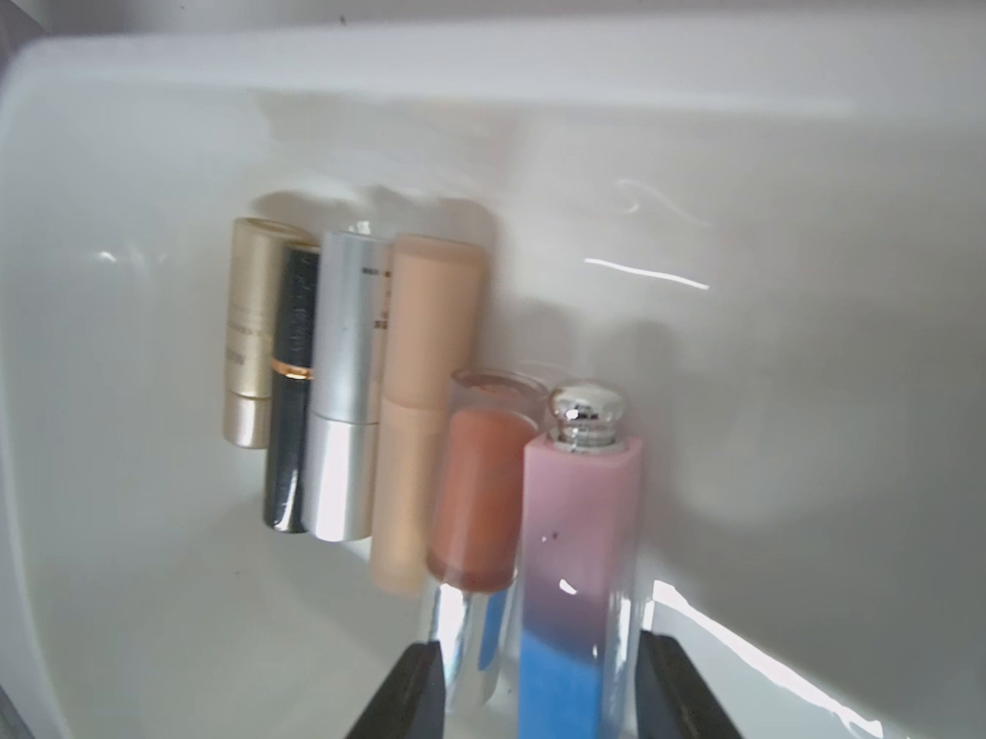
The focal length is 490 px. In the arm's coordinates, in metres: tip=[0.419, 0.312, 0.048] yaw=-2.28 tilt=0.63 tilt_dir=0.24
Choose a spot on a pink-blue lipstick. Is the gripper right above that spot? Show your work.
Pink-blue lipstick: at (574, 588)
Spot straight below the gripper: (541, 646)
Offset right in the picture ≈ 0.008 m
Offset up in the picture ≈ 0.014 m
Picture right, in the arm's axes = (cos(yaw), sin(yaw)) = (cos(-2.28), sin(-2.28)) = (-0.651, -0.759)
Picture up, in the arm's axes = (-sin(yaw), cos(yaw)) = (0.759, -0.651)
Move = offset right · picture right + offset up · picture up = 0.008 · (-0.651, -0.759) + 0.014 · (0.759, -0.651) = (0.005, -0.015) m
Target = tip + move = (0.419, 0.312) + (0.005, -0.015) = (0.424, 0.297) m
Distance to move = √(0.005² + (-0.015)²) = 0.016 m
Lined up (within 0.02 m)? 0.016 < 0.02, so yes
